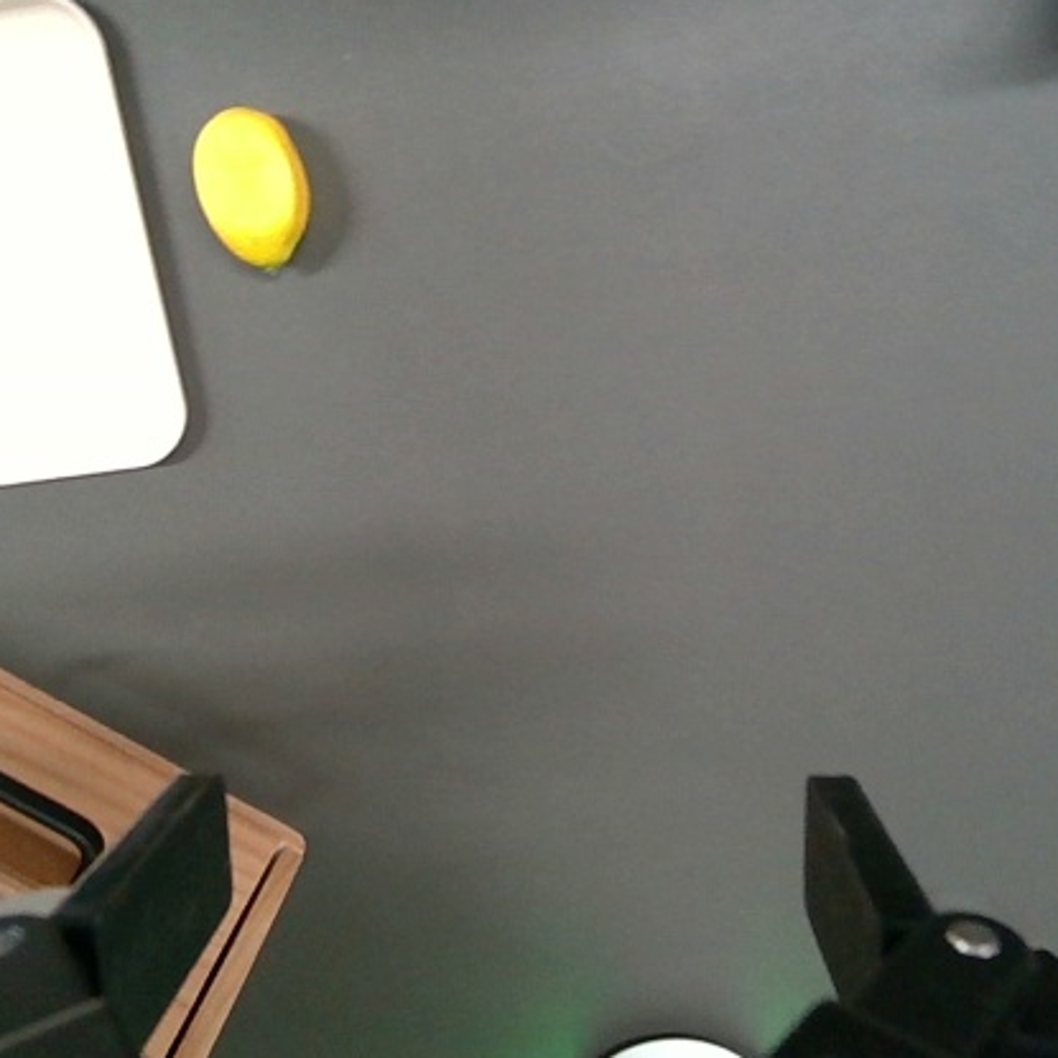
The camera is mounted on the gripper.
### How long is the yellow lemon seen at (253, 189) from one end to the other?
Estimated 0.09 meters.

